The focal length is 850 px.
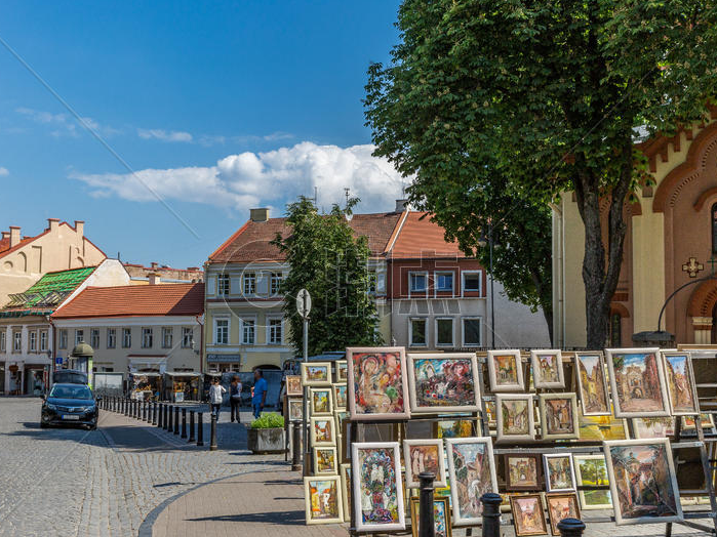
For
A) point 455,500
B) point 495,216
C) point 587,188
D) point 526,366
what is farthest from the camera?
point 495,216

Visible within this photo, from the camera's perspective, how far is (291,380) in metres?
17.3

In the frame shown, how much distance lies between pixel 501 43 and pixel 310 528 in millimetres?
14190

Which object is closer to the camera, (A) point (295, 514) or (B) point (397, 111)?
(A) point (295, 514)

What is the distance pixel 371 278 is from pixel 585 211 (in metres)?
20.1

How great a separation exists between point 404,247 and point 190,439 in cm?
3343

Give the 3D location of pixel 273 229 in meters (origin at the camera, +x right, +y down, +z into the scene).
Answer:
(-6.20, -2.87, 61.37)

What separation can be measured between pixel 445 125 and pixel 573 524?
16.2 m

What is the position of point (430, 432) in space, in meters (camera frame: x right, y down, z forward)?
(0.78, 1.78, 9.16)

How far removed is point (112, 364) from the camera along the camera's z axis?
64.6 metres

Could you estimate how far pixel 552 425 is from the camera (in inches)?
355

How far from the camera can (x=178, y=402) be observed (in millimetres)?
52231

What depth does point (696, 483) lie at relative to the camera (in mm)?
9073

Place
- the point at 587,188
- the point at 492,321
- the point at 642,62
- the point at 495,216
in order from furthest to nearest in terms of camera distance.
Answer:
the point at 492,321, the point at 495,216, the point at 587,188, the point at 642,62

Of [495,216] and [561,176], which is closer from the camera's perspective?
[561,176]

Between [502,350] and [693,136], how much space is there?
2012cm

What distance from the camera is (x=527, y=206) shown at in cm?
3374

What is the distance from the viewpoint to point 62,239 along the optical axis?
7760cm

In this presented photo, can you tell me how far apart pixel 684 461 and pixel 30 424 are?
26269mm

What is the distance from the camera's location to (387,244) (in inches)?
2175

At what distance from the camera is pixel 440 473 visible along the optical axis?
8.35 meters

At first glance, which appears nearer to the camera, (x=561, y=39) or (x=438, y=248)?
(x=561, y=39)

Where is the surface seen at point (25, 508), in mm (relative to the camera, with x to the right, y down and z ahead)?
(-4602, 3321, 11517)
